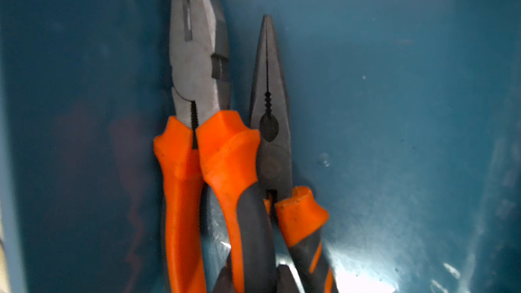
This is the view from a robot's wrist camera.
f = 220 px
Input: Does the extended centerline of the gripper come within 5 cm of the teal box at (408, 129)? True or false?
Output: false
Input: Does the extended centerline of the gripper come within 4 cm of the orange pliers at (198, 59)? True or false?
Output: false
